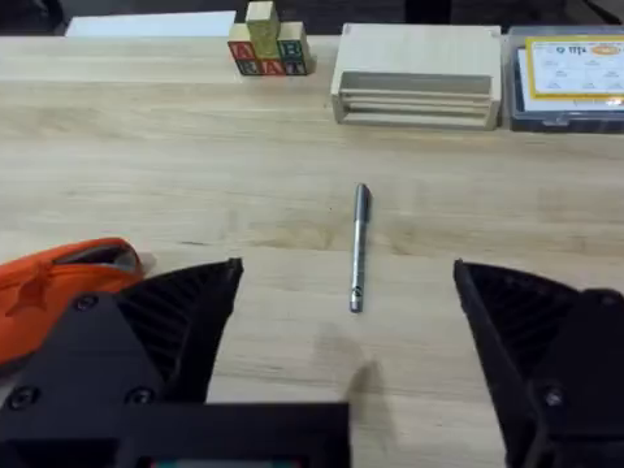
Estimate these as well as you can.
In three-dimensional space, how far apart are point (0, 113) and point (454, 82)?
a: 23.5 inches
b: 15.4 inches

a

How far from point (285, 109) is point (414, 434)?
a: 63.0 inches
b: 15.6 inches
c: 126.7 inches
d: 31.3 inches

b

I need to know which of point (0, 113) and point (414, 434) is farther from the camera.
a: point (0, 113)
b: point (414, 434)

a

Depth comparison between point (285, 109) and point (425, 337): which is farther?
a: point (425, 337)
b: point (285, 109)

b

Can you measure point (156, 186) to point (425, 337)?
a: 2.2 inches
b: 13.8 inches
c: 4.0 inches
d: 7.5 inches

b

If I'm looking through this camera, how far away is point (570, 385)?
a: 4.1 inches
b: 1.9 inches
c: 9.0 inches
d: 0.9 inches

a

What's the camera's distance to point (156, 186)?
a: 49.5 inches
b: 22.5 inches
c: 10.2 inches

b

